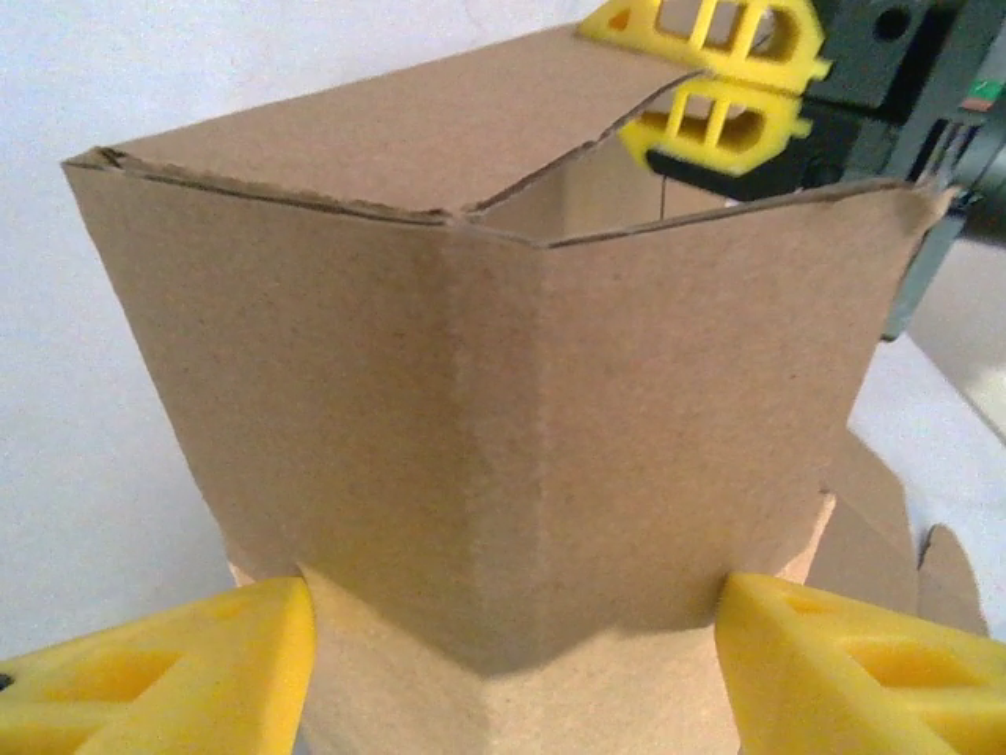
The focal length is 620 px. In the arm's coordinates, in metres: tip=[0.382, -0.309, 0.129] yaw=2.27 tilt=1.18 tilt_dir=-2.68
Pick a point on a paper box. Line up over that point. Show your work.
Paper box: pixel (503, 409)
Where the gripper would land: (514, 606)
Gap right in the picture ≈ -0.026 m
Gap up in the picture ≈ 0.001 m
Picture right, in the arm's axes = (cos(yaw), sin(yaw)) = (cos(2.27), sin(2.27)) = (-0.644, 0.765)
Picture up, in the arm's axes = (-sin(yaw), cos(yaw)) = (-0.765, -0.644)
Move = gap right × picture right + gap up × picture up = -0.026 × (-0.644, 0.765) + 0.001 × (-0.765, -0.644) = (0.016, -0.021) m
Goal = tip + move = (0.382, -0.309) + (0.016, -0.021) = (0.398, -0.330) m
Distance to move = √(0.016² + (-0.021)²) = 0.026 m
Already lined up (within 0.02 m)? 0.026 ≥ 0.02, so no
